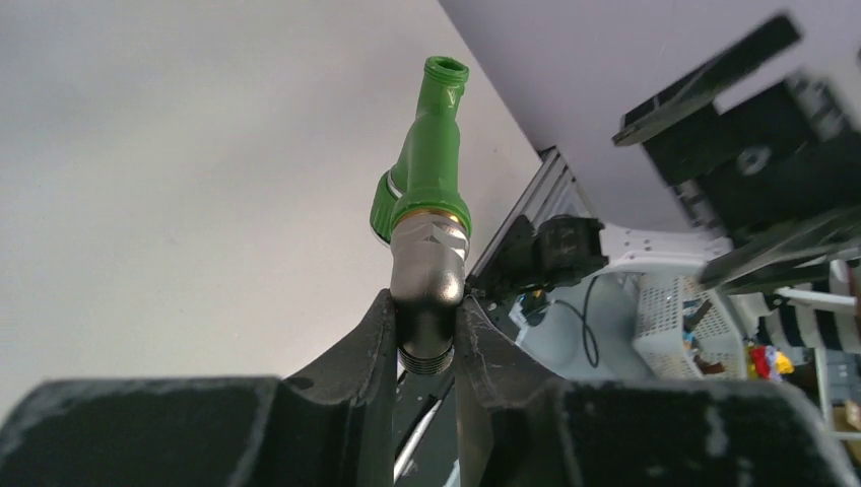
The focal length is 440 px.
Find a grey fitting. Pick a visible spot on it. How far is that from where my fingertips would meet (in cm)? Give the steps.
Where the fingertips would meet: pixel (428, 297), depth ≈ 14.9 cm
Grey fitting: pixel (428, 237), depth ≈ 13.4 cm
Ahead = object depth − fingertip depth = 13.4 − 14.9 = -1.5 cm
Right of the fingertips ≈ 0.0 cm
Down from the fingertips ≈ -2.0 cm
Straight-line distance = √(ahead² + right² + down²) = √((-1.5)² + 0.0² + (-2.0)²) = 2.5 cm
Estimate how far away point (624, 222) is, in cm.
88.0
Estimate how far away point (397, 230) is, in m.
0.141
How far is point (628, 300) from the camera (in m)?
0.891
